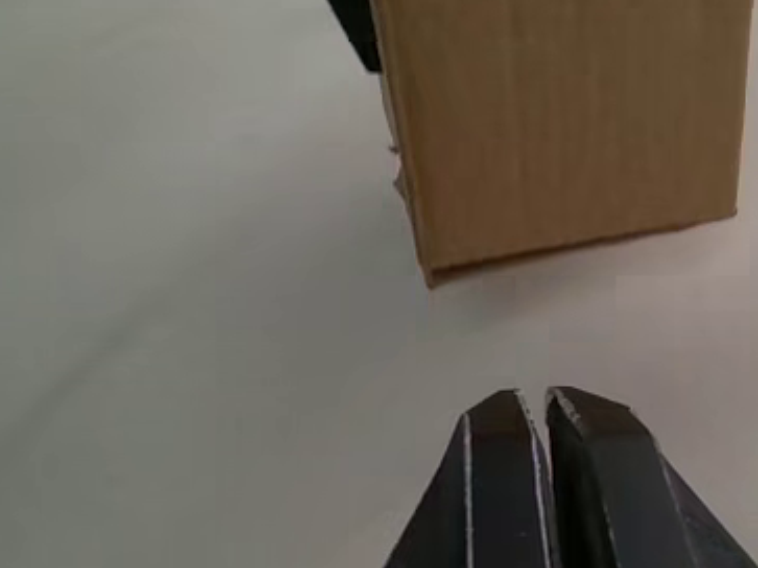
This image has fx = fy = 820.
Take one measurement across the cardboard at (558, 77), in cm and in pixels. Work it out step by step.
Physical span ≈ 6.9 cm
Edge pixels: (385, 77), (744, 77)
Apparent span = 744 - 385 = 359 px
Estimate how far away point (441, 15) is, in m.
0.14
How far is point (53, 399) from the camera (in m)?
0.24
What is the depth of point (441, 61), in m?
0.14
